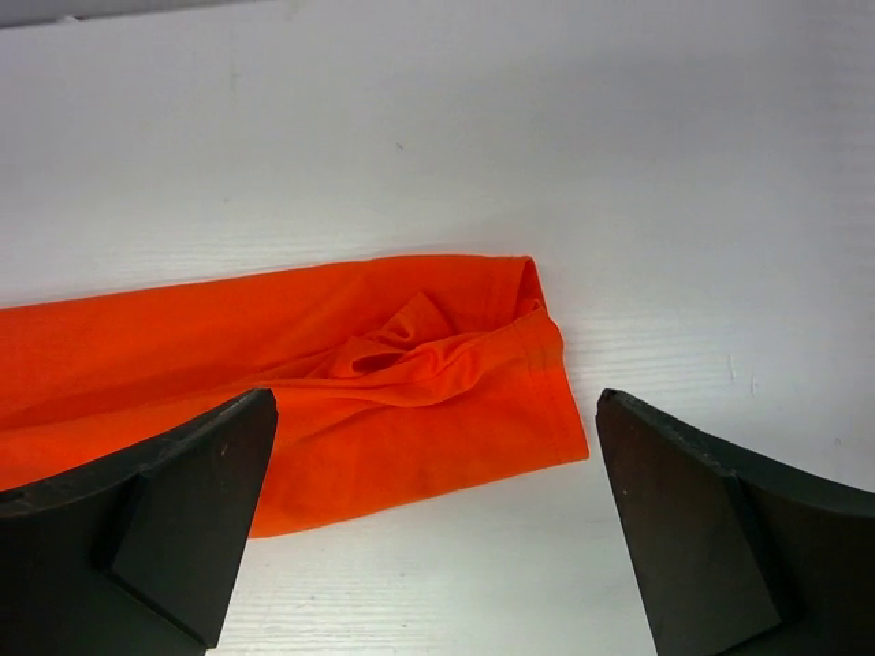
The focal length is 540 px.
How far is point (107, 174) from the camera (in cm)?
29.5
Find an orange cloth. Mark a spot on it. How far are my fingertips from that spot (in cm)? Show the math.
Where the fingertips would meet: at (432, 401), depth ≈ 14.9 cm
Orange cloth: at (414, 375), depth ≈ 24.8 cm
Forward = object depth − fingertip depth = 24.8 − 14.9 = 9.9 cm
Right of the fingertips ≈ -0.8 cm
Down from the fingertips ≈ 0.2 cm
Total distance = √(forward² + right² + down²) = √(9.9² + (-0.8)² + 0.2²) = 9.9 cm
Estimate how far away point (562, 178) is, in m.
0.279
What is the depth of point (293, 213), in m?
0.287
